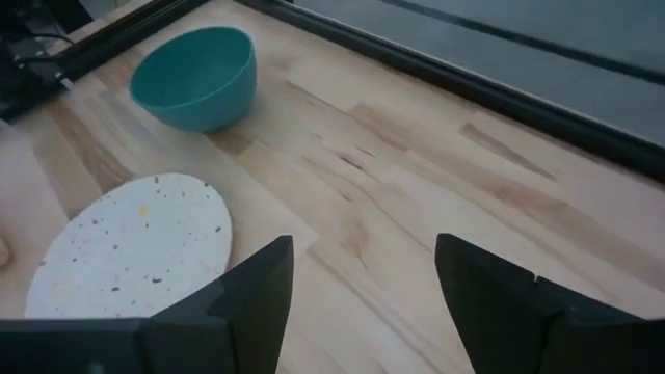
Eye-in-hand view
**Question:** How far is the point at (533,248) from me, looking through this camera?
**Answer:** 27.6 centimeters

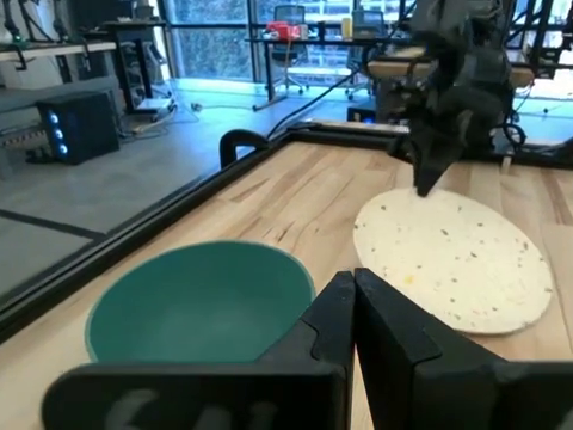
**Question:** How far is the point at (5,112) from me, looking through this camera?
**Answer:** 310.5 centimeters

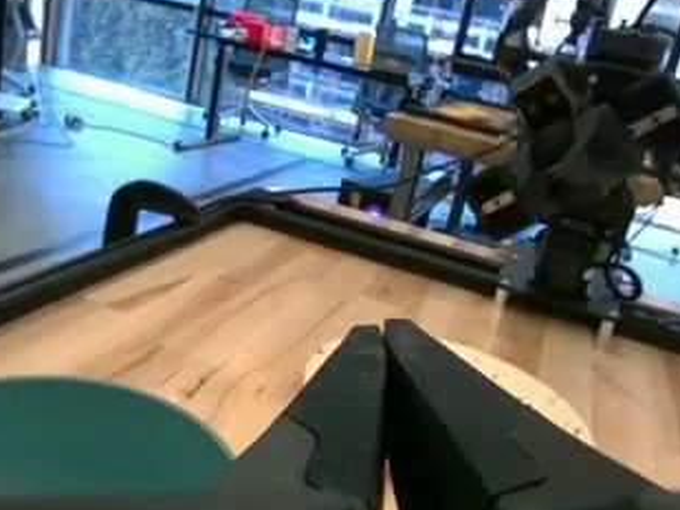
**Question:** How far is the point at (293,126) from me, looking through this camera?
**Answer:** 467.6 centimeters

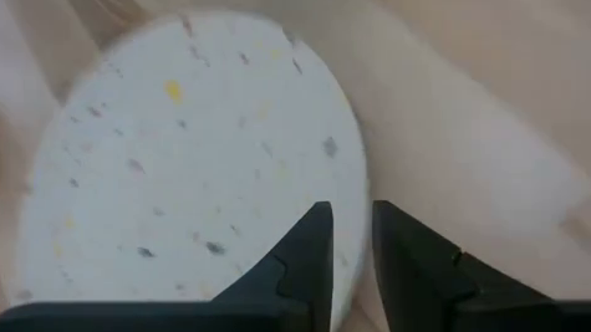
**Question:** How far is the point at (44,226) from me, looking through this camera?
**Answer:** 23.4 centimeters

